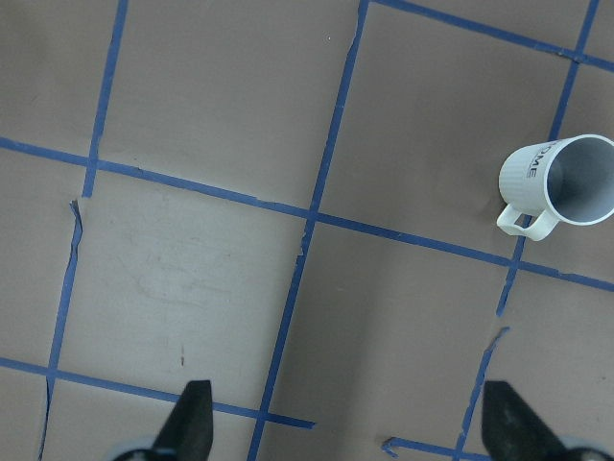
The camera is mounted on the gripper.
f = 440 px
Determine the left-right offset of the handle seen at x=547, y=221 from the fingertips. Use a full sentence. With respect to the gripper tips, the lateral displacement of the handle seen at x=547, y=221 is 211 mm right.
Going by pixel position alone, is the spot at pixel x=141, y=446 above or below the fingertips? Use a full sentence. The spot at pixel x=141, y=446 appears below the fingertips in the photo.
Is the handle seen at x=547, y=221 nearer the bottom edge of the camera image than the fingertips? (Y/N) N.
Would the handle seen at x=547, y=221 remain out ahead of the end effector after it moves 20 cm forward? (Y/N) Y
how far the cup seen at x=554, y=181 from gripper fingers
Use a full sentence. The straight-line distance between the gripper tips and the cup seen at x=554, y=181 is 443 mm.
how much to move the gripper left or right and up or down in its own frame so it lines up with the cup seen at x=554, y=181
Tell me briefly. The gripper should go 264 mm right and 78 mm up.
